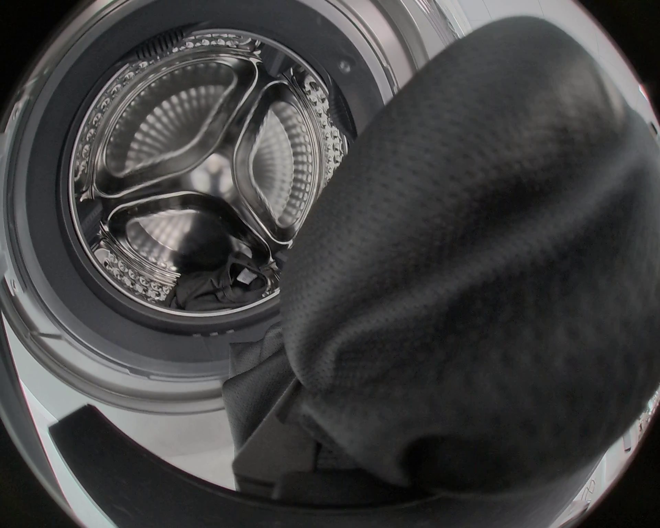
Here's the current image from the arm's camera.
How far is the surface at (304, 197) from where the picture was taken? A rough figure will do. Don't use digits. Seventeen inches.
closest to cam between the surface at (307, 195) and the surface at (228, 134)? The surface at (228, 134).
From the camera, how far is the surface at (181, 174)? A rough figure will do. Don't use digits. Ten inches.
What's the distance between the surface at (307, 195) and the surface at (181, 174)? A rough figure will do. Don't use digits. Eleven inches.
Does the surface at (233, 260) fall at a range of less than 20 inches from the camera? Answer yes or no. Yes.
Give the depth of the surface at (309, 172) relative to the camera. A rough figure will do. Don't use digits. Sixteen inches.
